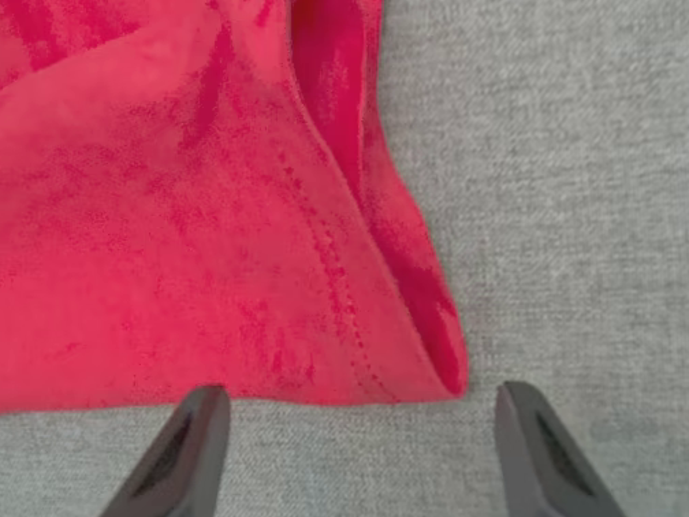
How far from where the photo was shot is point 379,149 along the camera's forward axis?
12.5cm

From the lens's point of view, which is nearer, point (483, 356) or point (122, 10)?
point (483, 356)

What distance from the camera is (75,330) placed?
148 millimetres

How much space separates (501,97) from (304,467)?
0.080 metres

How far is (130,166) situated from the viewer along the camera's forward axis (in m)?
0.135

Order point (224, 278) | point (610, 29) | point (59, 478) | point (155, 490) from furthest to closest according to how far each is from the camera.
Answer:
point (59, 478), point (224, 278), point (610, 29), point (155, 490)

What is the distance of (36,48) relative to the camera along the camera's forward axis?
0.499ft

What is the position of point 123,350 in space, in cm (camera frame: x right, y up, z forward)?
(-4.8, -2.0, 14.5)

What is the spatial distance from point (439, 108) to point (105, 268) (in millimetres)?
77

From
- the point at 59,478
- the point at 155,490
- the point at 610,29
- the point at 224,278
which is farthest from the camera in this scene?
the point at 59,478

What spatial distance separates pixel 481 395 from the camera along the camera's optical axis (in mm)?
123

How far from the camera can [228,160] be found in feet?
0.424

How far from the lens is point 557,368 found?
11.8 centimetres

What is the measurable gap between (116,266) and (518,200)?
0.273 feet

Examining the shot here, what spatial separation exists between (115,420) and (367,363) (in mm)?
66

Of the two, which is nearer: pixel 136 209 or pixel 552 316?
pixel 552 316

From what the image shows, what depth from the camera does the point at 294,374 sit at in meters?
0.133

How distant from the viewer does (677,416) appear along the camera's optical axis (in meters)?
0.112

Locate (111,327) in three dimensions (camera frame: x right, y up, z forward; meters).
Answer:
(-0.050, -0.015, 0.145)

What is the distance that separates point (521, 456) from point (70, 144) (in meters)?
0.102

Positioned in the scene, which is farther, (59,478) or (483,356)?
(59,478)

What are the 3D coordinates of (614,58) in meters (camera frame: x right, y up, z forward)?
(0.044, 0.032, 0.114)

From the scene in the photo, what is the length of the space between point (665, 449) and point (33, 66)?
149 millimetres
